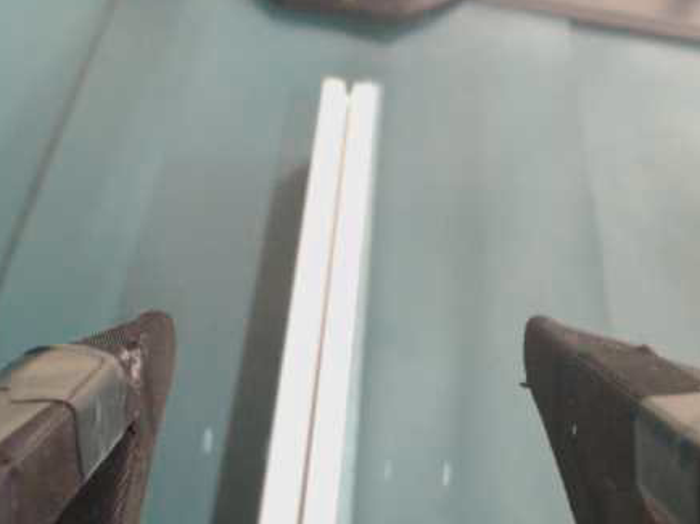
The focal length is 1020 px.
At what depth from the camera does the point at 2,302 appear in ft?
1.635

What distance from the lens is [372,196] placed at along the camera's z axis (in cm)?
59.1

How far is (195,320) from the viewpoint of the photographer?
509 millimetres

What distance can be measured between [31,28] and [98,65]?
0.192ft

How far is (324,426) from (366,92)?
10.14 inches

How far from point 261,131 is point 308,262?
0.121 m

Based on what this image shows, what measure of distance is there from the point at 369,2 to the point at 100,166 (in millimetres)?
245

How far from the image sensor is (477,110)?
0.668 m

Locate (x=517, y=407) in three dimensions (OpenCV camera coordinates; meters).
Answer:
(0.082, 0.072, 0.500)

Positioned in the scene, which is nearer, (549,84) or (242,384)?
(242,384)

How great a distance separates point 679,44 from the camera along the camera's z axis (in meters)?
0.766

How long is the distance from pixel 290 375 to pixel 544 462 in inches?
4.98

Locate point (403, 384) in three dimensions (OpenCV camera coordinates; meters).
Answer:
(0.026, 0.060, 0.501)

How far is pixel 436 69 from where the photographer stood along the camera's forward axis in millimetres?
692

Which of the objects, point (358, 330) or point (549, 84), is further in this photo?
point (549, 84)

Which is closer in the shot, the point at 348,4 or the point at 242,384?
the point at 242,384

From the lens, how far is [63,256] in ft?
1.722

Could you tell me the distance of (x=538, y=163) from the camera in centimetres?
63.9

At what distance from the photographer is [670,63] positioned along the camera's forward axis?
29.34 inches

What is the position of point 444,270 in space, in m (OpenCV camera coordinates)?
(0.052, 0.005, 0.559)

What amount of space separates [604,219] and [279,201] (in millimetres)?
195
